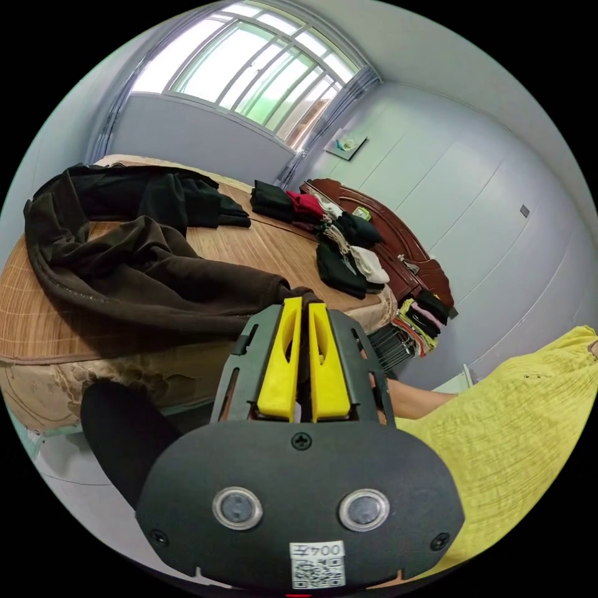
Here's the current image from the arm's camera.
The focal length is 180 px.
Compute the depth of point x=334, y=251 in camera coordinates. 147.6 centimetres
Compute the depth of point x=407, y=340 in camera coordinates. 133.1 centimetres
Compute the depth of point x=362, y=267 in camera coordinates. 124.4 centimetres
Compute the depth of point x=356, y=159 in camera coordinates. 194.7 centimetres
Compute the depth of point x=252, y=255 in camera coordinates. 75.3 centimetres
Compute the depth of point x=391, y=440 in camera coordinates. 4.4 centimetres
